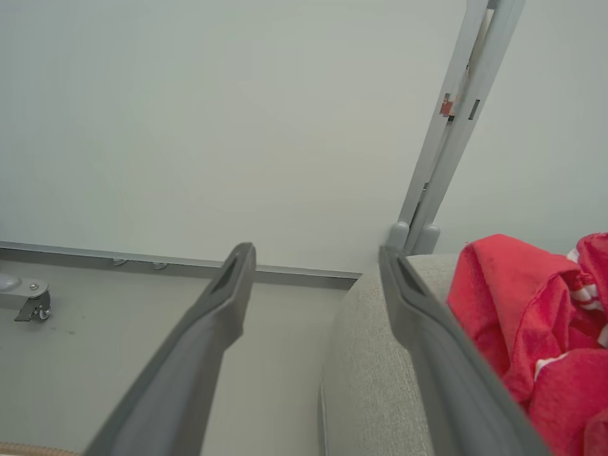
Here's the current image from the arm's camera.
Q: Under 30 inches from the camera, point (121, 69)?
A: yes
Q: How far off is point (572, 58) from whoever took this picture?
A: about 19.6 inches
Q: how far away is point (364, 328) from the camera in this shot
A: about 14.0 inches
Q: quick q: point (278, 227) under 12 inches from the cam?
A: no
